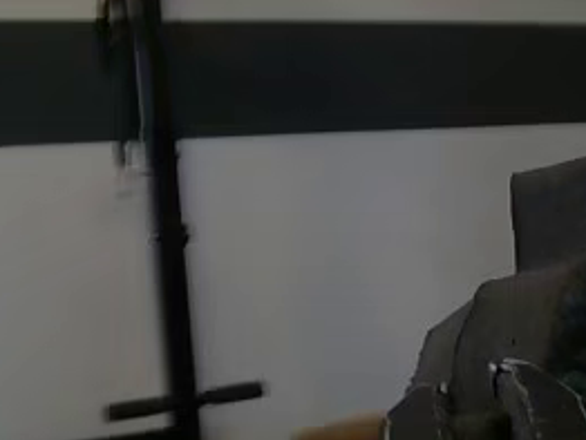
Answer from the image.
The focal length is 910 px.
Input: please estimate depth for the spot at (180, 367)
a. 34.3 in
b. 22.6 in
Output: a
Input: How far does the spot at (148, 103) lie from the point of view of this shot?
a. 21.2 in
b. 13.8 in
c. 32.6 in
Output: c
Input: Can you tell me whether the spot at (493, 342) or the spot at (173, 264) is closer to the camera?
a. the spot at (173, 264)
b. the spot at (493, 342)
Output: b
